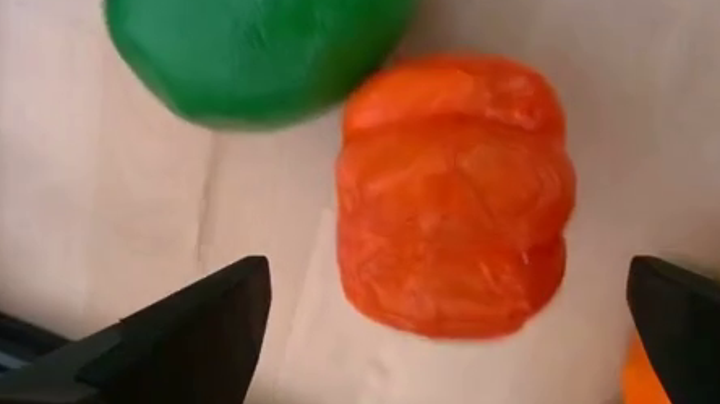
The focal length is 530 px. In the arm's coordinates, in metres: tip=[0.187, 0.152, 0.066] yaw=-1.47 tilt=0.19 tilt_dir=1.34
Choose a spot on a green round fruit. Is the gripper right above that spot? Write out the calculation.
Green round fruit: pixel (261, 4)
Going straight down, the gripper lands at: (458, 270)
Error right in the picture ≈ -0.044 m
Error up in the picture ≈ 0.057 m
Picture right, in the arm's axes = (cos(yaw), sin(yaw)) = (cos(-1.47), sin(-1.47)) = (0.101, -0.995)
Picture up, in the arm's axes = (-sin(yaw), cos(yaw)) = (0.995, 0.101)
Move = error right × picture right + error up × picture up = -0.044 × (0.101, -0.995) + 0.057 × (0.995, 0.101) = (0.052, 0.050) m
Goal = tip + move = (0.187, 0.152) + (0.052, 0.050) = (0.239, 0.202) m
Length of the move = √(0.052² + 0.050²) = 0.072 m
Lined up (within 0.02 m)? 0.072 ≥ 0.02, so no
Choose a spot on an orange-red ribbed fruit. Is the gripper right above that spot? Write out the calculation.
Orange-red ribbed fruit: pixel (454, 197)
Going straight down, the gripper lands at: (458, 270)
Error right in the picture ≈ -0.001 m
Error up in the picture ≈ 0.017 m
Picture right, in the arm's axes = (cos(yaw), sin(yaw)) = (cos(-1.47), sin(-1.47)) = (0.101, -0.995)
Picture up, in the arm's axes = (-sin(yaw), cos(yaw)) = (0.995, 0.101)
Move = error right × picture right + error up × picture up = -0.001 × (0.101, -0.995) + 0.017 × (0.995, 0.101) = (0.017, 0.003) m
Goal = tip + move = (0.187, 0.152) + (0.017, 0.003) = (0.204, 0.155) m
Length of the move = √(0.017² + 0.003²) = 0.017 m
Lined up (within 0.02 m)? 0.017 < 0.02, so yes
